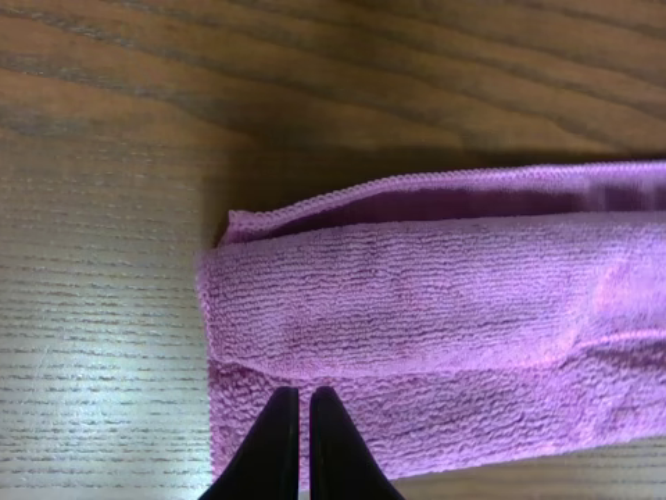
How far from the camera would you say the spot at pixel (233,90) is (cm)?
Around 16.1 centimetres.

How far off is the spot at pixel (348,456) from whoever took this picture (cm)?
6.5 centimetres.

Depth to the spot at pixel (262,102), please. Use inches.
Its depth is about 6.5 inches.

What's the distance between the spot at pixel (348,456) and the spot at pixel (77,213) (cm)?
13.6 centimetres

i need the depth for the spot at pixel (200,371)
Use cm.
17.2 centimetres.

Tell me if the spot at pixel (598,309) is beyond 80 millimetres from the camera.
yes

